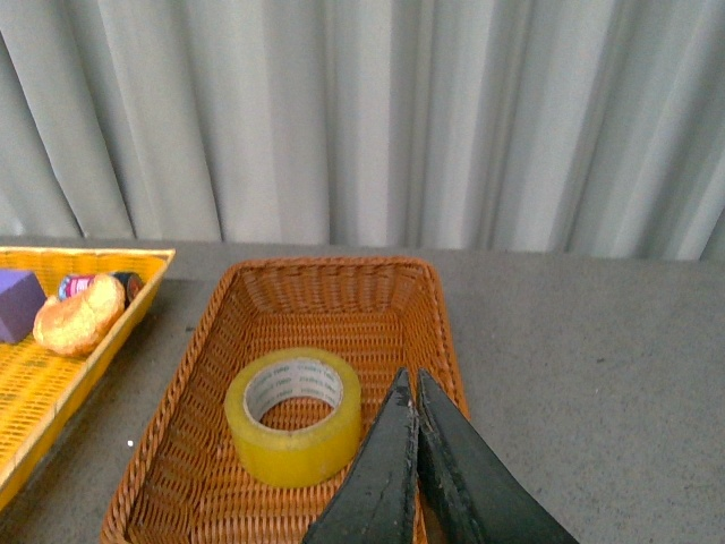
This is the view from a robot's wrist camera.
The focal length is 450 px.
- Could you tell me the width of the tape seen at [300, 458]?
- 0.103 m.
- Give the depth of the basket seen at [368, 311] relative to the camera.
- 0.541 m.
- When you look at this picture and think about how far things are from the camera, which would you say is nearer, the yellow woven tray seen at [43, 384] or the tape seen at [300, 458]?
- The tape.
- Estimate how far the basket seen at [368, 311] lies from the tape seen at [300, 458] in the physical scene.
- 0.238 m.
